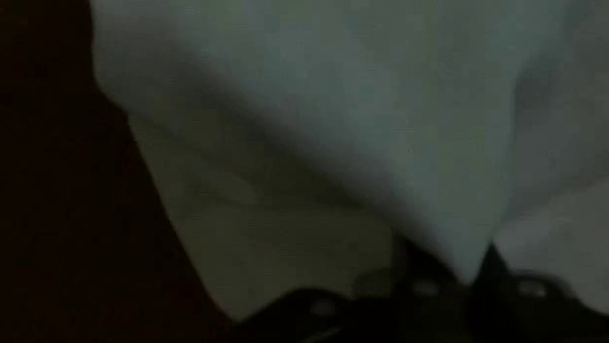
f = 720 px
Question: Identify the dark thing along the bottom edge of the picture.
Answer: It looks like the black fingers of the gripper.

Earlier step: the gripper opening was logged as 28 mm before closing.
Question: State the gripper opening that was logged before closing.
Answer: 28 mm

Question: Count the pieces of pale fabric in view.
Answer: There is one piece of pale fabric.

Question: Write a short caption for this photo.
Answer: Pale cloth hanging close up in dim light

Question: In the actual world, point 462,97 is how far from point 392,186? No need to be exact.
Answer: 2 cm.

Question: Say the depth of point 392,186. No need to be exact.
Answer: 13 cm.

